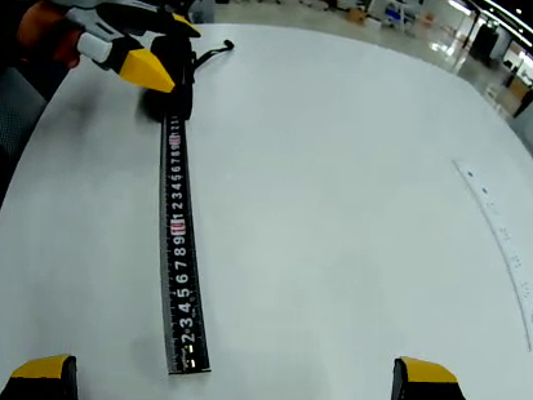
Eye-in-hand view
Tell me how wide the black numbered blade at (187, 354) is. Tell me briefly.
Somewhere near 23 mm.
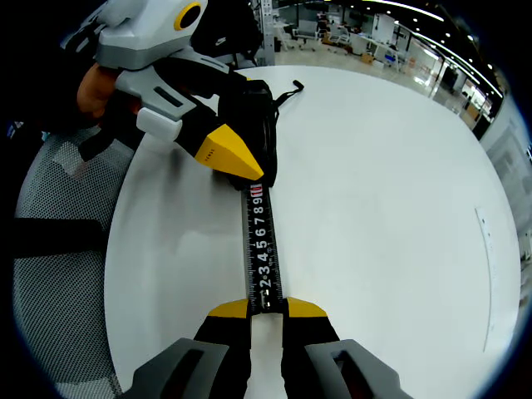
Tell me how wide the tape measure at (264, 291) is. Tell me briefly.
Somewhere near 22 mm.
